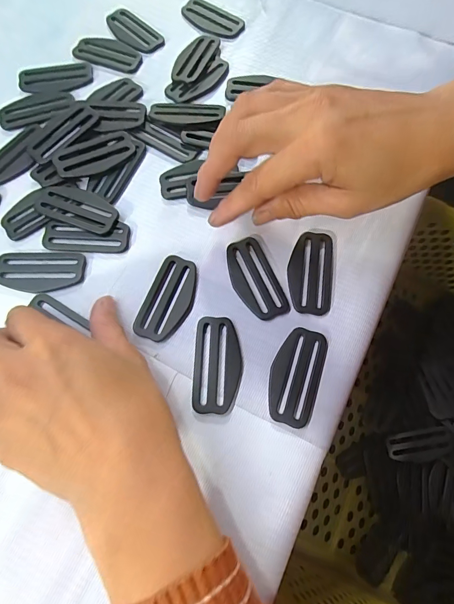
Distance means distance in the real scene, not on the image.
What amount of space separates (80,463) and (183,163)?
0.699 ft

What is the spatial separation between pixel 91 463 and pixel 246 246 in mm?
161

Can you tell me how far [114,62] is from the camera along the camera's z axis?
0.305 metres

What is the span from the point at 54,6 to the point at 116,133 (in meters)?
0.168

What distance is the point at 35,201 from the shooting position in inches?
10.16

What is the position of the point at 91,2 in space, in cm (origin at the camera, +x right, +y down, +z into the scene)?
(-12.5, -27.7, 33.2)

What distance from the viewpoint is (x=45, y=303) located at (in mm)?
239

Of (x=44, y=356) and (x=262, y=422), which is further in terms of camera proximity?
(x=262, y=422)

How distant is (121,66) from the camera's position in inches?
12.01

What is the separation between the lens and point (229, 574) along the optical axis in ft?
0.463

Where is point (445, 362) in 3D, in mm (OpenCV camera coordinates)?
(228, 63, 375)

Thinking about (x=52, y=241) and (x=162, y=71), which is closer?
(x=52, y=241)

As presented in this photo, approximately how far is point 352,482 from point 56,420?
295mm

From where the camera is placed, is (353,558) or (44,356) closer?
(44,356)

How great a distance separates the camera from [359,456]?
347 mm

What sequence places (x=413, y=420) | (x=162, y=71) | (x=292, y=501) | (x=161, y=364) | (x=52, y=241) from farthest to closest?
1. (x=413, y=420)
2. (x=162, y=71)
3. (x=52, y=241)
4. (x=161, y=364)
5. (x=292, y=501)

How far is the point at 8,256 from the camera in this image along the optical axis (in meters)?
0.246

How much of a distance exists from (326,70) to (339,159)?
198mm

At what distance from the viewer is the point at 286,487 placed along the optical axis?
0.666 ft

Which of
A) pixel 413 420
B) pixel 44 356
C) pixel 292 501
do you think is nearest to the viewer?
pixel 44 356

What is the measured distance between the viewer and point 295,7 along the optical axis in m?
0.333

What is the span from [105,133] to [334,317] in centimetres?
21.9

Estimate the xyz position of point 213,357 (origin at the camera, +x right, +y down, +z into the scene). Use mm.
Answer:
(-8, 35, 228)
